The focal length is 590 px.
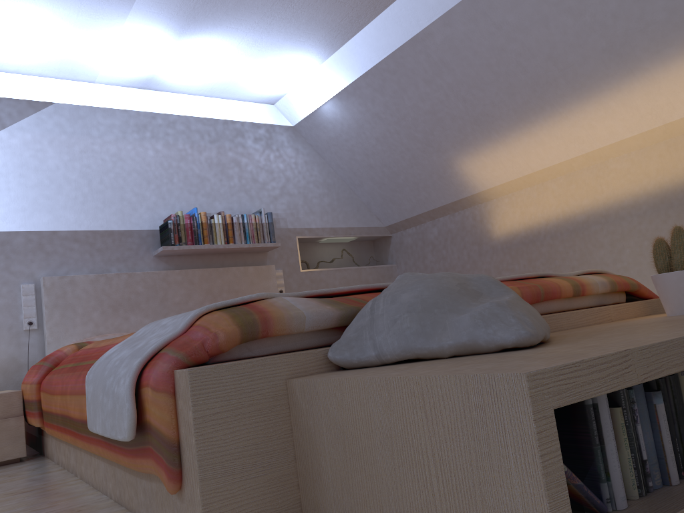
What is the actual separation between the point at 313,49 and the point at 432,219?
1730mm

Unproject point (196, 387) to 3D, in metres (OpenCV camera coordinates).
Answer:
(-0.29, 0.26, 1.17)

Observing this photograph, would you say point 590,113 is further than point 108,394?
Yes

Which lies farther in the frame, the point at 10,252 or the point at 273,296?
the point at 10,252

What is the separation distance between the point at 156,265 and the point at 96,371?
272 centimetres

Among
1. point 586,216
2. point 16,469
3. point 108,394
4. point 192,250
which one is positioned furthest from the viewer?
point 192,250

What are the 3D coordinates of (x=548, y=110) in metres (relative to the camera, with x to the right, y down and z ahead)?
(1.28, -0.91, 3.69)

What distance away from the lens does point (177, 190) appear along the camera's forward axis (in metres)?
4.42

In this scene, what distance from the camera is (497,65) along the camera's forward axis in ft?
12.0

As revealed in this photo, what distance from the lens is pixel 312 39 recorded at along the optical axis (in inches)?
159

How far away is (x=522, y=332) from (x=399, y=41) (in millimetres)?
3133

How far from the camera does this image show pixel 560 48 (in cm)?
335

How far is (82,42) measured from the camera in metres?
3.67

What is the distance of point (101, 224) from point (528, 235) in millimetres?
2992

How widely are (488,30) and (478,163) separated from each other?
105 centimetres

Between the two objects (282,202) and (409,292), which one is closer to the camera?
(409,292)

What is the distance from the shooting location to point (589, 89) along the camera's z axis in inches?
135

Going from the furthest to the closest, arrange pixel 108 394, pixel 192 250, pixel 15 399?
pixel 192 250 > pixel 15 399 > pixel 108 394

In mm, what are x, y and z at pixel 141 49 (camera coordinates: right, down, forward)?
(-1302, -1345, 3854)

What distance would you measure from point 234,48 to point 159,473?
11.0 feet

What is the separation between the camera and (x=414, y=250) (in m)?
5.25

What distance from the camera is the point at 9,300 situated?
3.68 m

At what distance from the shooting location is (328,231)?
5115 millimetres
